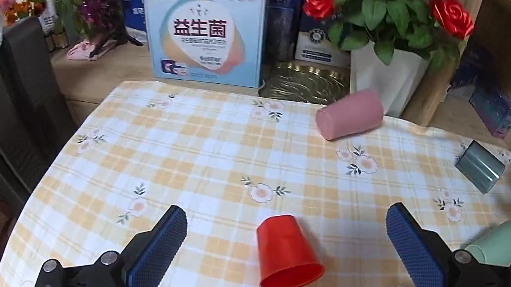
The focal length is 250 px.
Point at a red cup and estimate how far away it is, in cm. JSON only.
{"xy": [289, 265], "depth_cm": 19.4}
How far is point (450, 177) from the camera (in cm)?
38.1
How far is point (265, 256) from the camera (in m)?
0.213
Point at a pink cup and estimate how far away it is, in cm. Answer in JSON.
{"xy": [358, 112], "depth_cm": 39.5}
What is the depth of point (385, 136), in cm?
43.5
